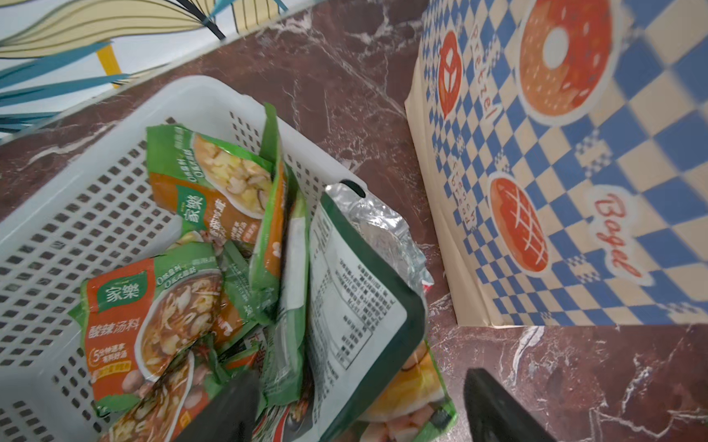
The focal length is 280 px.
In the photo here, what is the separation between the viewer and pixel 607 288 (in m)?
0.111

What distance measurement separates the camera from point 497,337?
29.7cm

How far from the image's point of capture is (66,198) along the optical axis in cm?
22.9

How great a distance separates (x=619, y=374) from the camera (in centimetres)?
28.7

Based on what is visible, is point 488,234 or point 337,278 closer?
point 337,278

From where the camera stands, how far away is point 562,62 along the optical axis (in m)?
0.099

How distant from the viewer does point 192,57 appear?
1.376 feet

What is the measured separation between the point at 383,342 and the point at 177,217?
28.4cm

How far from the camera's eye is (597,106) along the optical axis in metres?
0.090

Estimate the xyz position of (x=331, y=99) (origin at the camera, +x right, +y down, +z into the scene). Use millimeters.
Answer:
(-30, -158, 388)

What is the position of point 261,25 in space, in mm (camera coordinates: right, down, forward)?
(-144, -285, 438)

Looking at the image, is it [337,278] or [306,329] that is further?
[306,329]

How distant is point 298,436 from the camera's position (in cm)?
14.5

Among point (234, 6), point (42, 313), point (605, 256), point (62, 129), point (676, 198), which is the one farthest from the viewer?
point (234, 6)

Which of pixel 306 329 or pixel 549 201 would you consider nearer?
pixel 549 201

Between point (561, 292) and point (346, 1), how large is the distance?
0.491 m

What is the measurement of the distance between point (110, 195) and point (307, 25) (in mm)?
345

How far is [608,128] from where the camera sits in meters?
0.089

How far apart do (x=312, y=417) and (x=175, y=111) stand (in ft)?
0.860

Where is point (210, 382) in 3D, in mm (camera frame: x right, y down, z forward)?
(-115, 122, 225)

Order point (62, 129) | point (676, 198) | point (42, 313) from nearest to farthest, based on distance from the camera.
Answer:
point (676, 198), point (42, 313), point (62, 129)

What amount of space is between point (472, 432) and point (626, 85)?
0.364 ft

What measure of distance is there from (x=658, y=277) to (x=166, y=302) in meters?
0.340
